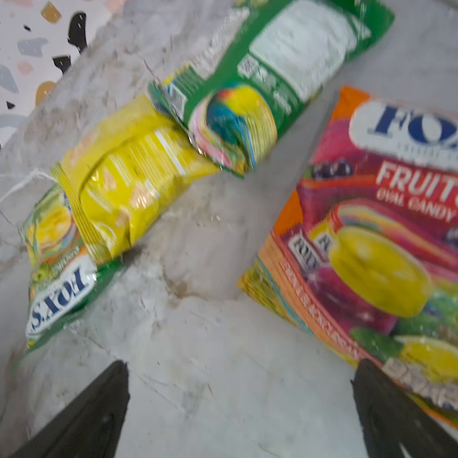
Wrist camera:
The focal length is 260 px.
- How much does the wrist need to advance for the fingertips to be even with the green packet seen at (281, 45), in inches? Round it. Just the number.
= 6
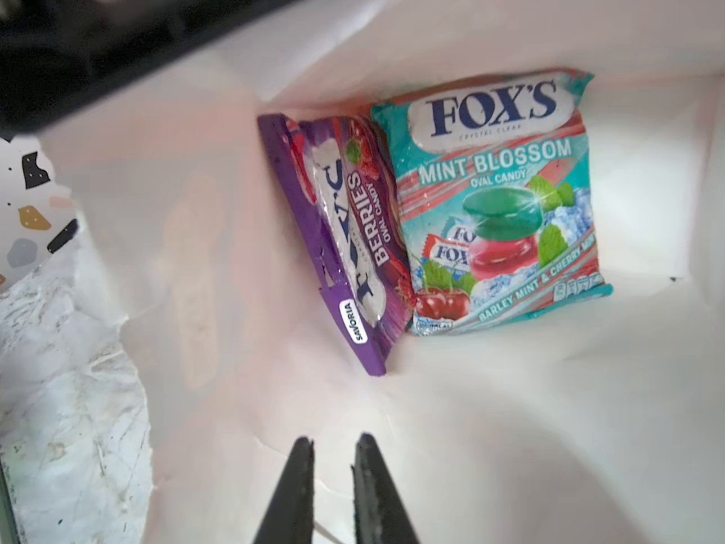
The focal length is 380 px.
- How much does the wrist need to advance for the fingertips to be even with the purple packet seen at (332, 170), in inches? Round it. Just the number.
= 4
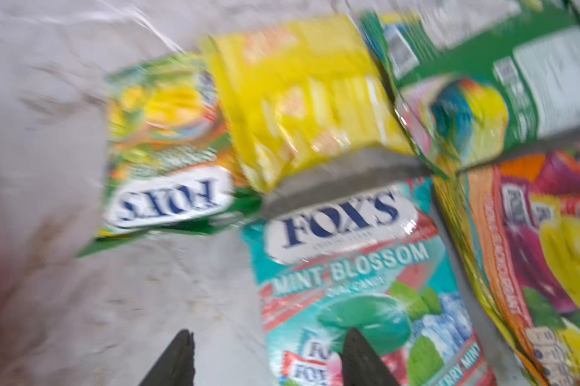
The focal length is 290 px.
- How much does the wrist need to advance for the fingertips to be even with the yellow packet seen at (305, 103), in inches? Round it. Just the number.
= 5
